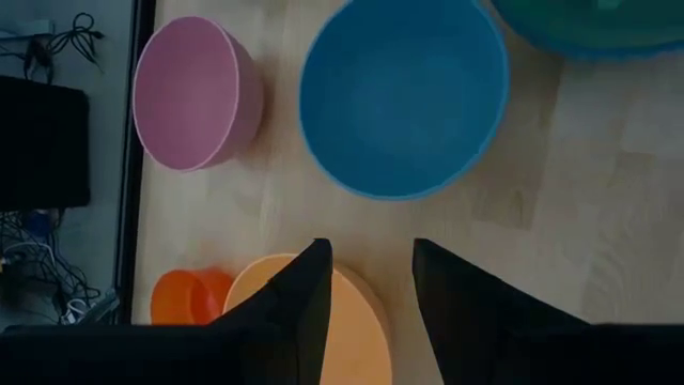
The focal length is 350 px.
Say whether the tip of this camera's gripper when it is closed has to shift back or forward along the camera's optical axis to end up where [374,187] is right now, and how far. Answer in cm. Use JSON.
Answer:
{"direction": "forward", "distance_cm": 14.3}

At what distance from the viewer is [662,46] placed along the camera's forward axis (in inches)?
6.95

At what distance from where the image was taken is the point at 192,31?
34.2 centimetres

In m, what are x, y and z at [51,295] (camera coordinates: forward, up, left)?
(2.121, -0.618, 1.815)

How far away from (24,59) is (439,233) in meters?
2.783

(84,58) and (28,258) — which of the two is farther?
(28,258)

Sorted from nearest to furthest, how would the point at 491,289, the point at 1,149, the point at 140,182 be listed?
the point at 491,289, the point at 140,182, the point at 1,149

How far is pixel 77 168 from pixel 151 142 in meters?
1.912

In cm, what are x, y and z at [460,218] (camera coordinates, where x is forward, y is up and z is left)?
(28.8, -1.9, -9.6)

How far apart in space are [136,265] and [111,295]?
50 millimetres

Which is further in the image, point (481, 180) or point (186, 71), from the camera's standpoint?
point (186, 71)

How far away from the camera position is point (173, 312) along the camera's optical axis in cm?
42.3

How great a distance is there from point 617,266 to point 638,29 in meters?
0.155

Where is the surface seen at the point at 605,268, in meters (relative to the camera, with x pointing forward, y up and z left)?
(0.245, -0.052, -0.187)

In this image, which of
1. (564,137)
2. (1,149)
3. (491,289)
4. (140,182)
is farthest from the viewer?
(1,149)

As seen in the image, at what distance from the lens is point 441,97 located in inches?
10.88

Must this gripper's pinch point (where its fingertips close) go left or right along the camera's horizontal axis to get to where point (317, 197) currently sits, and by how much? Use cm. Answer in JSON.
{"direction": "left", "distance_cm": 3.7}

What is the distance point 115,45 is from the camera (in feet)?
5.624

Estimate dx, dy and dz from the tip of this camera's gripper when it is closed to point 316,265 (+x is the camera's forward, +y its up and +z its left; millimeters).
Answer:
(-24, 2, 17)

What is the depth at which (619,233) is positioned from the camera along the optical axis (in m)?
0.240

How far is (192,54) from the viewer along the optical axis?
36.3 cm

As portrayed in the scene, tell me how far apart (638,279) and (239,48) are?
363 mm

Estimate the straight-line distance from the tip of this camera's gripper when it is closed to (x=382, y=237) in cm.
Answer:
21.3

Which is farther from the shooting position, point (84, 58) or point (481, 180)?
point (84, 58)

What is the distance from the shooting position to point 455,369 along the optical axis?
0.256ft

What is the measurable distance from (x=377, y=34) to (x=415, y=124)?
0.252 ft

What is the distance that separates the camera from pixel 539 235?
263 millimetres
